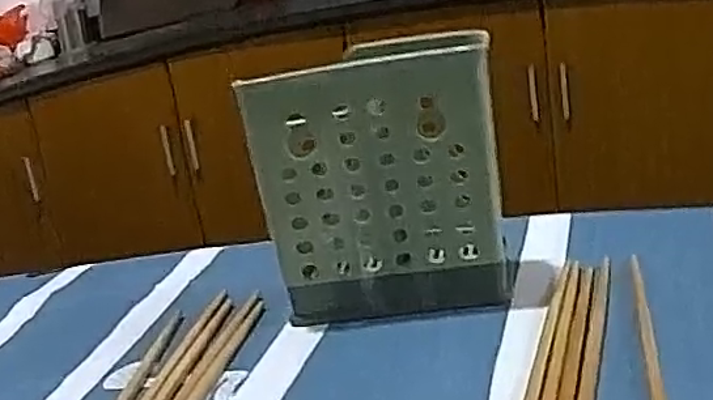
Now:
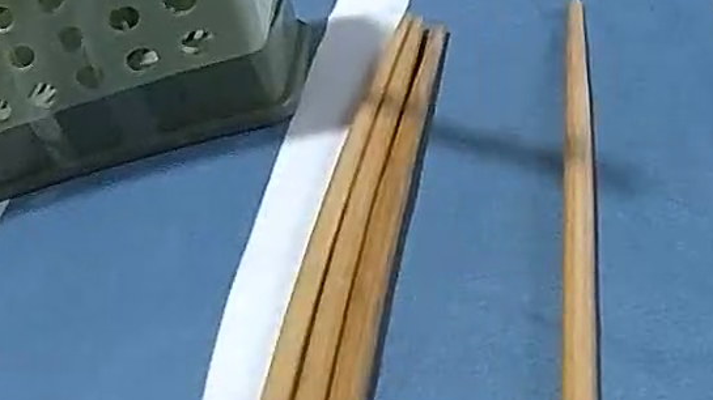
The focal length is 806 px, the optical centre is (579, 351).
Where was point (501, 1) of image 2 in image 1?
[618, 258]
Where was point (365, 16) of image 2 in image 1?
[542, 260]
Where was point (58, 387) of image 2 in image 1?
[399, 392]
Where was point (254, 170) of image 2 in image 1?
[492, 324]
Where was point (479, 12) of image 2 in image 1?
[606, 262]
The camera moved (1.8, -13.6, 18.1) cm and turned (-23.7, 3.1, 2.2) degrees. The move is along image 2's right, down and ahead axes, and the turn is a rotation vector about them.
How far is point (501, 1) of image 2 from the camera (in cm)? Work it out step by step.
In image 1: (618, 258)
Lens distortion: too large to triangulate
Depth by eye ≈ 25.1 cm
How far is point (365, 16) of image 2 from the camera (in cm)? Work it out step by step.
In image 1: (542, 260)
Lens distortion: too large to triangulate
Depth by eye ≈ 25.3 cm
